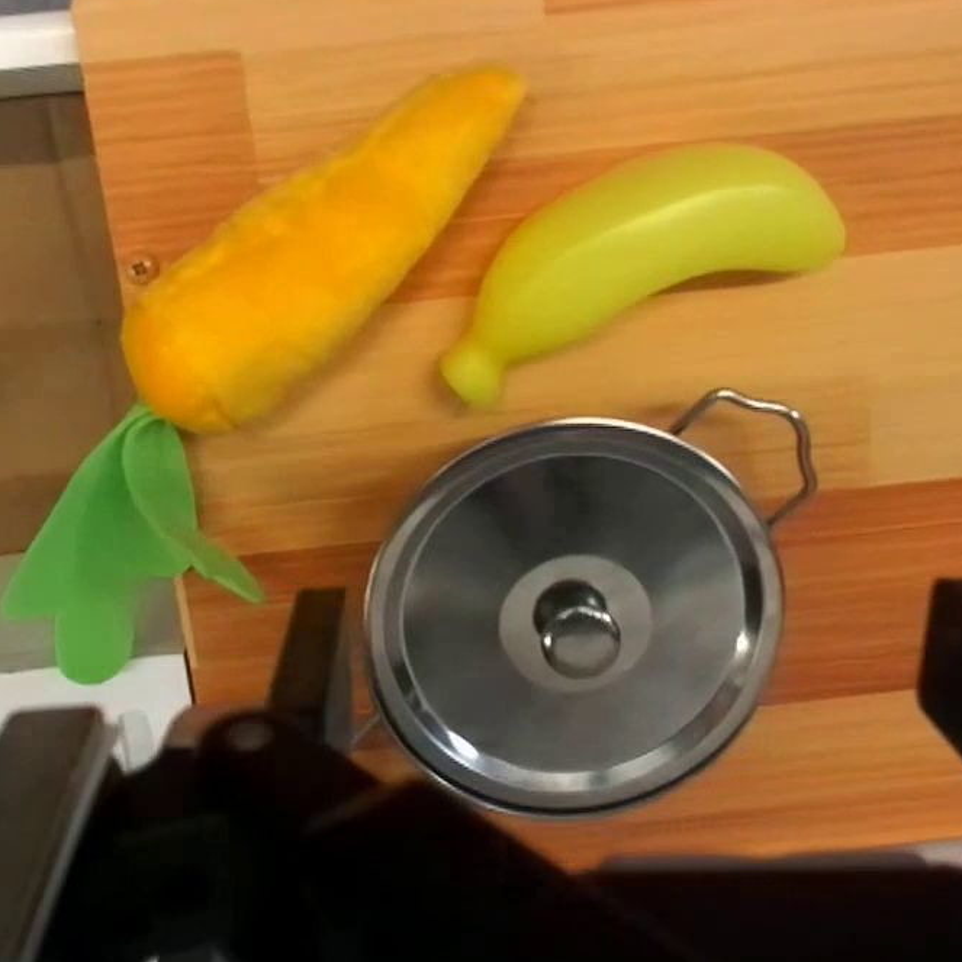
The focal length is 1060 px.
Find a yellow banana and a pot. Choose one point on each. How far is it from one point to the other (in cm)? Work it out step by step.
Yellow banana: pixel (652, 250), depth ~ 23.7 cm
Pot: pixel (801, 453), depth ~ 27.0 cm
Offset across the image ~ 6.2 cm
Depth offset = 27.0 - 23.7 = 3.3 cm
Total distance = sqrt(offset across the image**2 + depth offset**2) = sqrt(6.2**2 + 3.3**2) = 7.0 cm
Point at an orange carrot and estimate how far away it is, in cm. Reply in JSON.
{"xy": [318, 257], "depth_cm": 22.7}
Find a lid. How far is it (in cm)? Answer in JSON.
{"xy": [476, 562], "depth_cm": 25.8}
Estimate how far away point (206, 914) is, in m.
0.103
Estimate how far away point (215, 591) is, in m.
0.280
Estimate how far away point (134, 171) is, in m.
0.249
